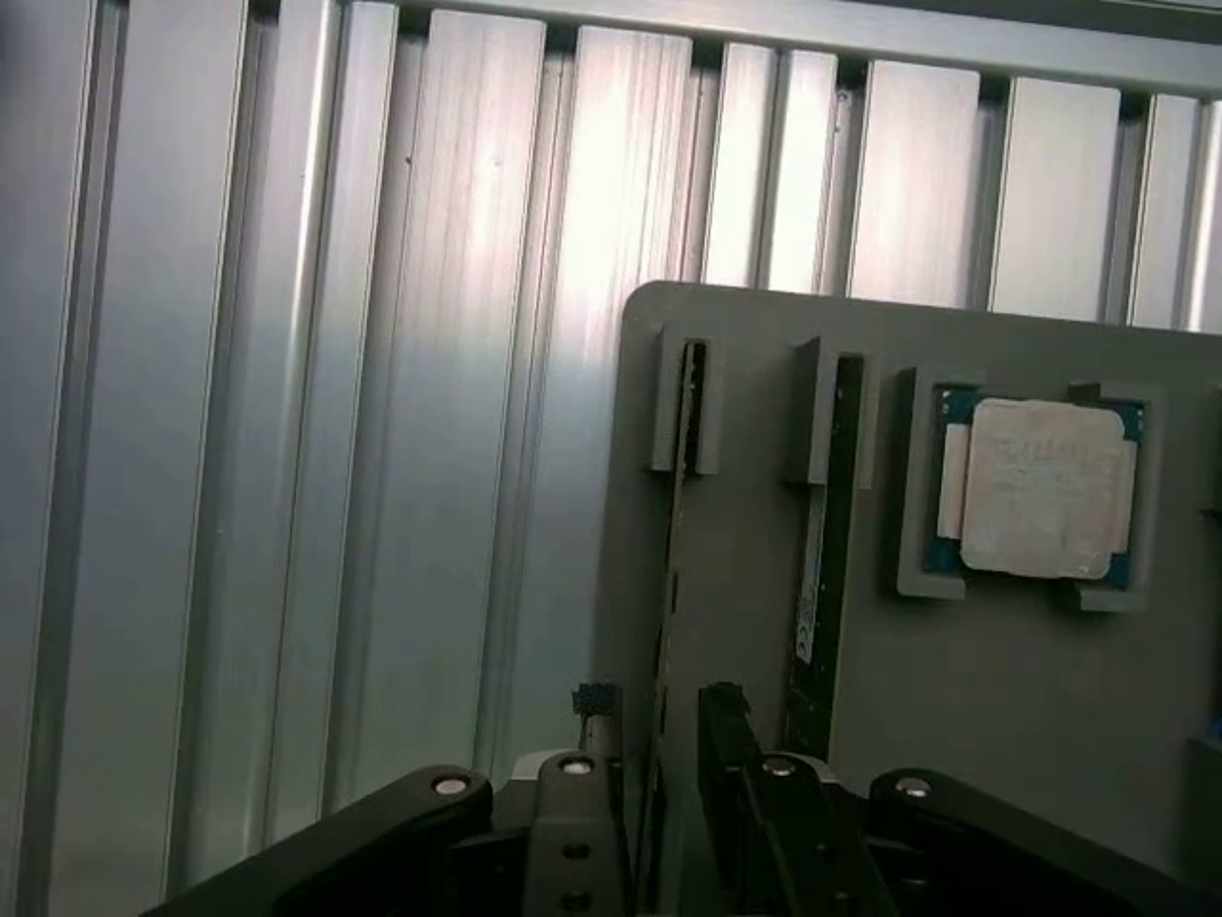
Am I right that the square silver processor is wider than 6.8 cm? Answer yes or no.
No
From where this photo was taken, how far away is the square silver processor? No need to be exact.
About 18 cm
